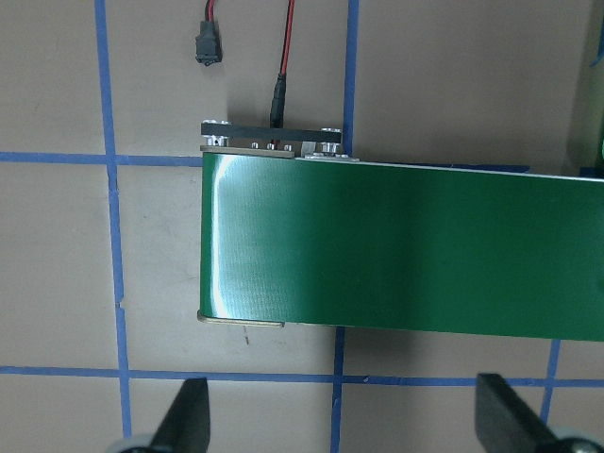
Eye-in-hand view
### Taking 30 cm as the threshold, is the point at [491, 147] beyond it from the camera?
yep

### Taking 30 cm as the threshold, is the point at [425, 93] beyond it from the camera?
yep

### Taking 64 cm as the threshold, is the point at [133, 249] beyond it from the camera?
nope

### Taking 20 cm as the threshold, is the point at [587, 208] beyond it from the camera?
yep

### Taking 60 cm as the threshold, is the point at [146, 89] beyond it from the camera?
nope

